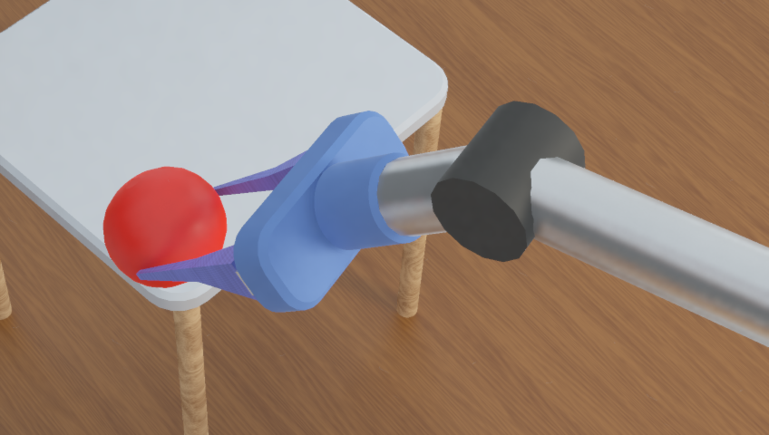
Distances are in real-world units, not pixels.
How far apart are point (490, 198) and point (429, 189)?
0.05m

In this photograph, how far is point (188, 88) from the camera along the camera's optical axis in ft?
6.11

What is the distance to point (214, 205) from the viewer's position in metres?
0.98

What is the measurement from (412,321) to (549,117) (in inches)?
57.24

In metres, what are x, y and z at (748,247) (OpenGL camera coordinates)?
(0.160, -0.013, -0.739)

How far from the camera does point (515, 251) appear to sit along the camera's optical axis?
795 millimetres

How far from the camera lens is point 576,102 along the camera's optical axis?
248.5 centimetres

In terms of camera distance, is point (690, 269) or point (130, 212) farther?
point (130, 212)

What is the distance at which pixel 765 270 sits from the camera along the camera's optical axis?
2.391 ft

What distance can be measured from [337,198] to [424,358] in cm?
136.4

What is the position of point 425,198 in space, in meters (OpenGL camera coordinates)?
(0.020, 0.009, -0.822)

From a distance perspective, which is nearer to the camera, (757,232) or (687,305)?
(687,305)

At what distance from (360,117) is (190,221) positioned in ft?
0.41

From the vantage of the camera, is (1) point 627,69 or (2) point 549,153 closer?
(2) point 549,153

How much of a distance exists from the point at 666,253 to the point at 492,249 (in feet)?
0.31

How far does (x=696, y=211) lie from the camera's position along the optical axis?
237.7cm

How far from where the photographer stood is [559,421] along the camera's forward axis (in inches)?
85.14

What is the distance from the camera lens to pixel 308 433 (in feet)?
7.00

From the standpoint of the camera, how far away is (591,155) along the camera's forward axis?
2.43 m

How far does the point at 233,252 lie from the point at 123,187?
126mm

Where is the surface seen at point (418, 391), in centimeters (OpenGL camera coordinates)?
(4.4, -22.6, -217.8)

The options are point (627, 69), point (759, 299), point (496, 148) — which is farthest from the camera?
point (627, 69)

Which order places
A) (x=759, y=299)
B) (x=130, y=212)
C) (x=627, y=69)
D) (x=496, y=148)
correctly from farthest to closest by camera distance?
(x=627, y=69) → (x=130, y=212) → (x=496, y=148) → (x=759, y=299)
